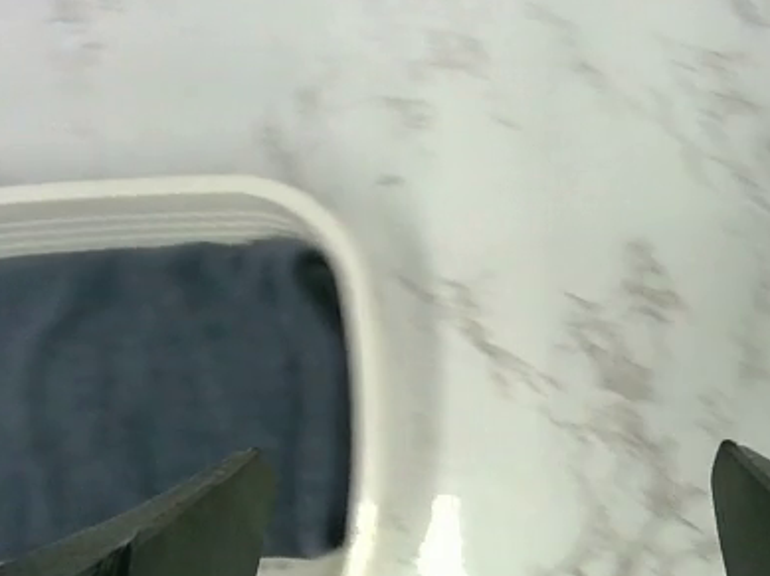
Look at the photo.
Operator: Which way is the dark navy towel seen at 64,386, left or right of the gripper jaws?
Robot: Left
Operator: How far to go forward till I'm level with the dark navy towel seen at 64,386, in centimeters? Roughly is fine.
Robot: Approximately 20cm
